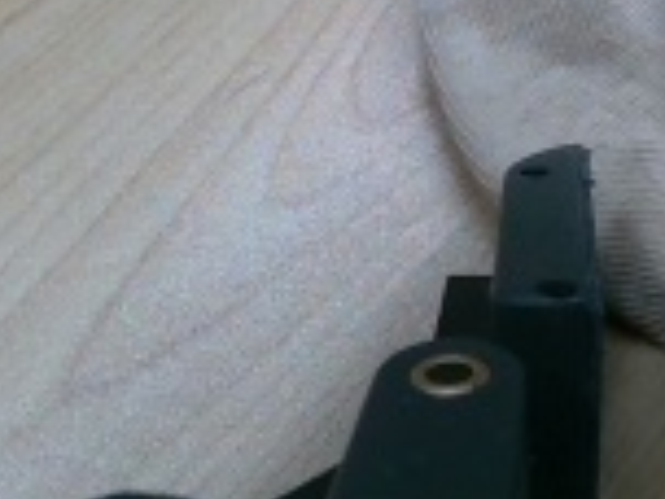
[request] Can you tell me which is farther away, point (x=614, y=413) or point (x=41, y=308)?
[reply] point (x=41, y=308)
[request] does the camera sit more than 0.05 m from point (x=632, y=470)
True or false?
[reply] True.
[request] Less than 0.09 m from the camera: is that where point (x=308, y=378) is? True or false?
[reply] False.
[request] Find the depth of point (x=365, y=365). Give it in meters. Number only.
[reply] 0.111
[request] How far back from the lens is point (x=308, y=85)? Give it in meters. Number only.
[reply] 0.127
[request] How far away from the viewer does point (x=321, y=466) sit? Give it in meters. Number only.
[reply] 0.107
